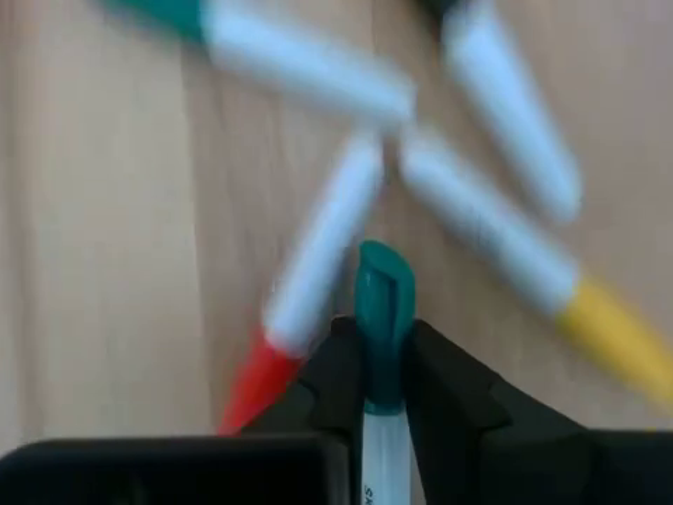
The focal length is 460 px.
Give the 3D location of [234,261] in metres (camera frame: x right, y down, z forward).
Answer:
(-0.025, 0.002, 0.112)

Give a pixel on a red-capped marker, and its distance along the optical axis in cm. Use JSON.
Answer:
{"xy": [257, 378], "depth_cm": 10.5}

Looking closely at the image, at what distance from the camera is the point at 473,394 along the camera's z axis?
6.9 centimetres

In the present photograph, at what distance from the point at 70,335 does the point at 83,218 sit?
0.029m

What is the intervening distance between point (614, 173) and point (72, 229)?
136mm

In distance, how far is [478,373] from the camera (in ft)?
0.249

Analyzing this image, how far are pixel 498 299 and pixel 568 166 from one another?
0.036 meters

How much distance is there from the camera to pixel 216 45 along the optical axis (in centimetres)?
10.4

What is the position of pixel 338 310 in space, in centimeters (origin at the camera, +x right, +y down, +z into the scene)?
(0.0, 1.4, 11.1)

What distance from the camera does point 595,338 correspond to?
0.106 m

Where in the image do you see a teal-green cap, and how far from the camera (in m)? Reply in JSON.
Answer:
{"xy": [383, 298], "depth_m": 0.096}

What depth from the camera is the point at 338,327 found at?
102 mm

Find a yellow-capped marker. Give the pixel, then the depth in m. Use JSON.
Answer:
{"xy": [623, 344], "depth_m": 0.104}

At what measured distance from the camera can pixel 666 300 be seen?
0.378 feet

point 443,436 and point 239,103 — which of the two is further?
point 239,103

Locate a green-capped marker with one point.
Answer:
(170, 14)

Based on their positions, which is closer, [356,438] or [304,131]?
[356,438]

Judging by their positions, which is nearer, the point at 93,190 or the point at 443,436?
the point at 443,436

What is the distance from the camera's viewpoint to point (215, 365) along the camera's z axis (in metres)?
0.112

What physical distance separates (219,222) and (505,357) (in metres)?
0.079

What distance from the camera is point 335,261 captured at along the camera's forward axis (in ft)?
0.351
